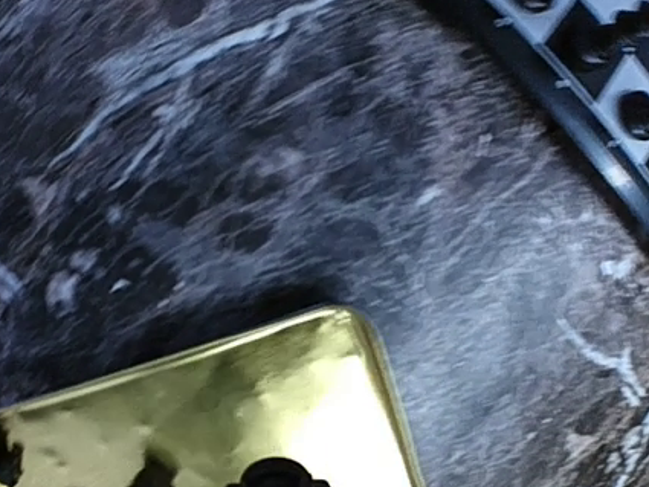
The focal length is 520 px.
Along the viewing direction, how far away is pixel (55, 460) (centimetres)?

Depth: 17.5 cm.

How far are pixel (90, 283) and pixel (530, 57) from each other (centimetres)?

Straight line: 17.7 cm.

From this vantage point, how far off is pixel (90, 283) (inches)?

Approximately 6.8 in.

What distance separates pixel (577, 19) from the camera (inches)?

Around 6.8 in.

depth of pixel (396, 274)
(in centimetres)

About 18.7 cm.

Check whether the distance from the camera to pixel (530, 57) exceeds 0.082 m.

yep

